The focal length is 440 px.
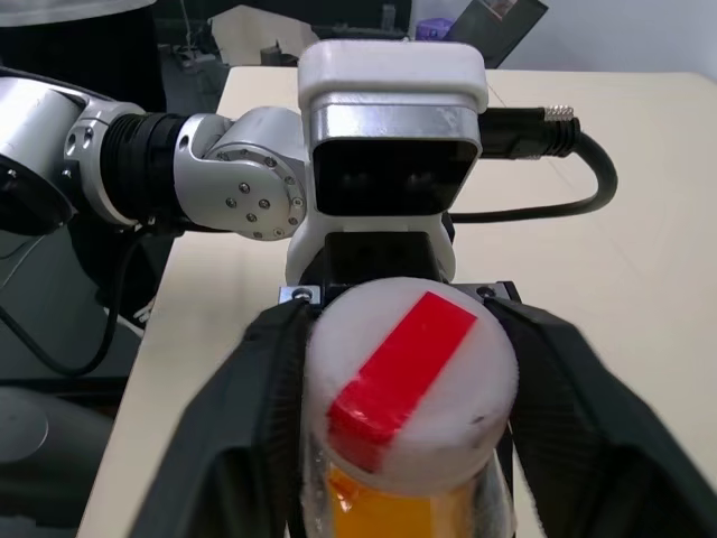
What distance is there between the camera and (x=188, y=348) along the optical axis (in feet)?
0.91

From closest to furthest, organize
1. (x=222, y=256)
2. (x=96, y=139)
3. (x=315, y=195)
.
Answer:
(x=315, y=195) < (x=96, y=139) < (x=222, y=256)

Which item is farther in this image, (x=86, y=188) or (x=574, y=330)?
(x=86, y=188)

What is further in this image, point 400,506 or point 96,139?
point 96,139

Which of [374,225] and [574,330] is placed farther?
[374,225]

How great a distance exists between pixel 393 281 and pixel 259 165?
0.14 m

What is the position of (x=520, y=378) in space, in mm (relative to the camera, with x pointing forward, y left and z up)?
(82, -31, -20)

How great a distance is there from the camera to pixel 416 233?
0.462ft

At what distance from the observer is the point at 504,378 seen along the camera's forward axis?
3.06 inches

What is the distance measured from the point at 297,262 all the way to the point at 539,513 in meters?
0.11

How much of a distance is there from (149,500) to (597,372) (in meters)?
0.07

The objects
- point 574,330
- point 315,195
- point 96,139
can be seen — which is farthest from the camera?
point 96,139

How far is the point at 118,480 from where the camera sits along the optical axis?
22.0cm

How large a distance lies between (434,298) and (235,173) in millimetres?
150

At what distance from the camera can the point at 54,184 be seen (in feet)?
0.72

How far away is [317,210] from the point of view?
0.436ft

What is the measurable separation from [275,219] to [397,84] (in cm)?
13.6

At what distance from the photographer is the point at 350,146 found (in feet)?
0.33

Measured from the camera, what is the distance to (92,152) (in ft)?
0.71

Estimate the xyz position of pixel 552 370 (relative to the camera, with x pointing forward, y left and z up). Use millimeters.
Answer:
(70, -32, -16)

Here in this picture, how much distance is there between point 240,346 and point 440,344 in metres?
0.04

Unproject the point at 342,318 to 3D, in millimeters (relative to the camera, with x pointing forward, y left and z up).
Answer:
(86, 2, -9)

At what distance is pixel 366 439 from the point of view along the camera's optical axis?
7.0 cm
